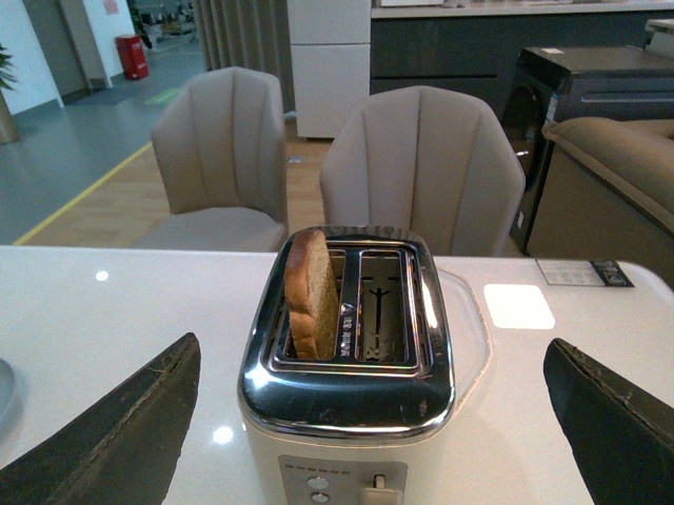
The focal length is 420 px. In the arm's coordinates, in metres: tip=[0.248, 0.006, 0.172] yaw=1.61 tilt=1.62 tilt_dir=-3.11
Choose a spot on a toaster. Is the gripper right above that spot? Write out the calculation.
Toaster: pixel (348, 405)
Where the gripper would land: below the picture
Error right in the picture ≈ -0.004 m
Error up in the picture ≈ 0.116 m
Picture right, in the arm's axes = (cos(yaw), sin(yaw)) = (cos(1.61), sin(1.61)) = (-0.039, 0.999)
Picture up, in the arm's axes = (-sin(yaw), cos(yaw)) = (-0.999, -0.039)
Move = error right · picture right + error up · picture up = -0.004 · (-0.039, 0.999) + 0.116 · (-0.999, -0.039) = (-0.116, -0.009) m
New position = tip + move = (0.248, 0.006) + (-0.116, -0.009) = (0.132, -0.003) m
Length of the move = √((-0.116)² + (-0.009)²) = 0.116 m
Lined up (within 0.02 m)? 0.116 ≥ 0.02, so no
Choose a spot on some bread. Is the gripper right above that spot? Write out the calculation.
Bread: pixel (313, 295)
Where the gripper would land: below the picture
Error right in the picture ≈ -0.030 m
Error up in the picture ≈ 0.205 m
Picture right, in the arm's axes = (cos(yaw), sin(yaw)) = (cos(1.61), sin(1.61)) = (-0.039, 0.999)
Picture up, in the arm's axes = (-sin(yaw), cos(yaw)) = (-0.999, -0.039)
Move = error right · picture right + error up · picture up = -0.030 · (-0.039, 0.999) + 0.205 · (-0.999, -0.039) = (-0.204, -0.038) m
New position = tip + move = (0.248, 0.006) + (-0.204, -0.038) = (0.044, -0.032) m
Length of the move = √((-0.204)² + (-0.038)²) = 0.208 m
Lined up (within 0.02 m)? 0.208 ≥ 0.02, so no
